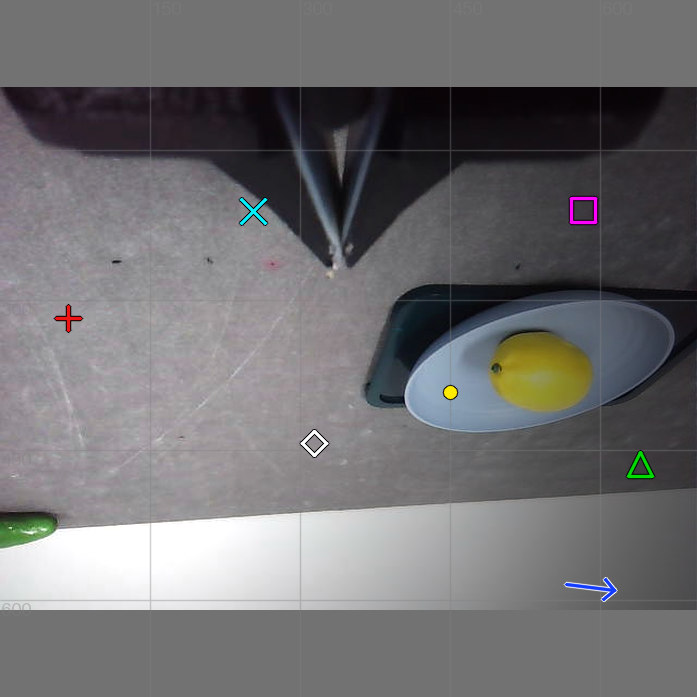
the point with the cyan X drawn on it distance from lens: 266 millimeters
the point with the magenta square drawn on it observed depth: 287 millimeters
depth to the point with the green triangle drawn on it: 690 millimeters
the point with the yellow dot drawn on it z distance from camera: 429 millimeters
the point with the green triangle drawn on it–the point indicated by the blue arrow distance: 195 millimeters
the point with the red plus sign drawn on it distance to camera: 324 millimeters
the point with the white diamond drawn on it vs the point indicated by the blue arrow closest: the point with the white diamond drawn on it
